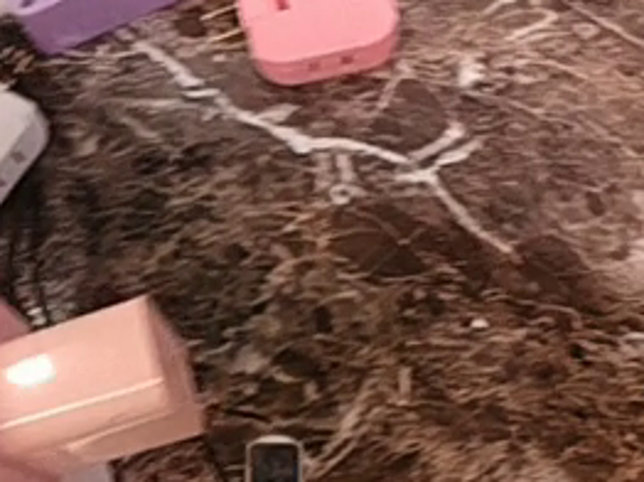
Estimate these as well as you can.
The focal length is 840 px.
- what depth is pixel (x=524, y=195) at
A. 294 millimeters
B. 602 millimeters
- A
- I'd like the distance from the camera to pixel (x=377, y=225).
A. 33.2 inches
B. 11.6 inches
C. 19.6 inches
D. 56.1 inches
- B
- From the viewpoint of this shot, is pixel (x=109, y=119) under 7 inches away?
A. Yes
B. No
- B
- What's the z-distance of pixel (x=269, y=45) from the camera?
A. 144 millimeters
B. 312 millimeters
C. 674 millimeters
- B
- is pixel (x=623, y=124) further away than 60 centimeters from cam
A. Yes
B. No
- B
